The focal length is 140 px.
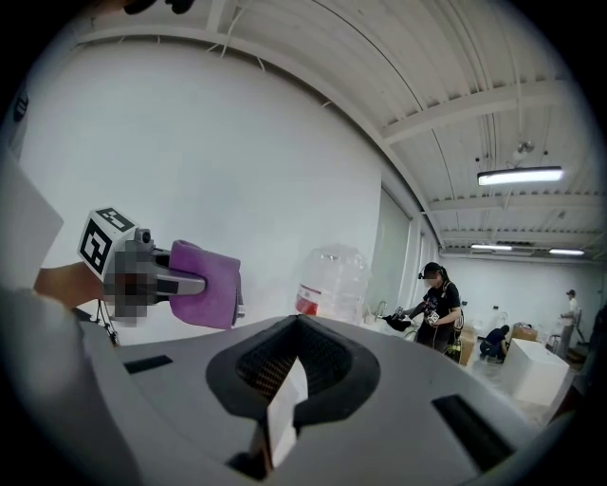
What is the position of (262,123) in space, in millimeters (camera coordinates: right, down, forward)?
(-270, -801, 772)

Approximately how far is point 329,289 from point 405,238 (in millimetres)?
2476

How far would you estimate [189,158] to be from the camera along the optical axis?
1.902ft

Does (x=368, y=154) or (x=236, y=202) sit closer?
(x=236, y=202)

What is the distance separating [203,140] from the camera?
1.992 feet

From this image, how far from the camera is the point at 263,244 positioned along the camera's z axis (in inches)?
31.64

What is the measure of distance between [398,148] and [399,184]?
1.711 ft

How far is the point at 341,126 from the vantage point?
116.0 centimetres

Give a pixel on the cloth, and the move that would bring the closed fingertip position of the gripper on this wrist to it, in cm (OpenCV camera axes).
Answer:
(223, 290), offset (-12.1, 2.3, 10.1)

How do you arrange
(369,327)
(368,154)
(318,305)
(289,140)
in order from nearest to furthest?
(318,305) < (289,140) < (369,327) < (368,154)

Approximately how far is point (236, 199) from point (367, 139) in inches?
64.36

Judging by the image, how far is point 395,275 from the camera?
199.2 cm

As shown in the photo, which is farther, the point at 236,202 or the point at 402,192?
the point at 402,192

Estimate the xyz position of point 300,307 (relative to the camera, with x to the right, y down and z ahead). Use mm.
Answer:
(-9, 232, 499)

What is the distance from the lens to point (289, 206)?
88.9 centimetres

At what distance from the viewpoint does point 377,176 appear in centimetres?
144.8

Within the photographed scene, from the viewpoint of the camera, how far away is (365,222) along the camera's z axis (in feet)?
4.241

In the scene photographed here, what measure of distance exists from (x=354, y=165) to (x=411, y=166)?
1098mm
